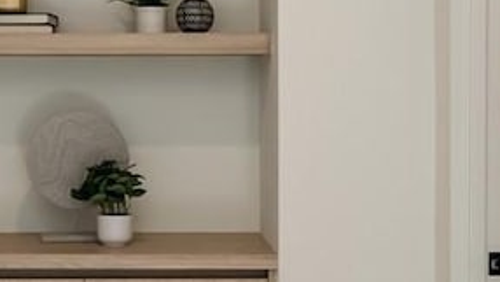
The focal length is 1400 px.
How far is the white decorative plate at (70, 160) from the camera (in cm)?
392.0
